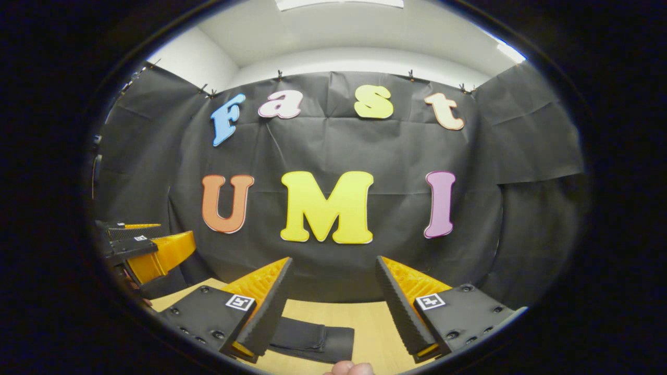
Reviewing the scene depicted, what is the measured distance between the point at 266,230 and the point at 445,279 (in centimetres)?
88.8

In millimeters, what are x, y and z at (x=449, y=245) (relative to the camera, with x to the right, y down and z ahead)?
(524, 277, 590)

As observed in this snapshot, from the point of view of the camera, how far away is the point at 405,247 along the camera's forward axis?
595 millimetres

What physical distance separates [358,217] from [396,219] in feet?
0.50

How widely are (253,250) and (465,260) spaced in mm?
1001

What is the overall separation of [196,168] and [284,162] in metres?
0.55

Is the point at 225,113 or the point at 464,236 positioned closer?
the point at 464,236

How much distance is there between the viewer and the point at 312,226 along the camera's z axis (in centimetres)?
63.0

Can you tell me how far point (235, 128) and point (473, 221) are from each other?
51.74 inches

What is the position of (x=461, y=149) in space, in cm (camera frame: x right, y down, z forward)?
(63.0, -23.6, 62.5)

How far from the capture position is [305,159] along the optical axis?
673mm

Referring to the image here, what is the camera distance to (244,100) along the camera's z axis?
2.507 ft

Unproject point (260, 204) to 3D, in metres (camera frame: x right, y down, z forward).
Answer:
(-0.310, 0.060, 0.656)

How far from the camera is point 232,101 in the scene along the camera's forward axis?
2.514 feet

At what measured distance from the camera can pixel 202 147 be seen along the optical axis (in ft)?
2.36

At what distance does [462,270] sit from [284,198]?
3.109ft

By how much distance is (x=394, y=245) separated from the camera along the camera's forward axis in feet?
1.95

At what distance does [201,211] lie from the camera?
25.66 inches

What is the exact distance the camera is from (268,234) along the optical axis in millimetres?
632
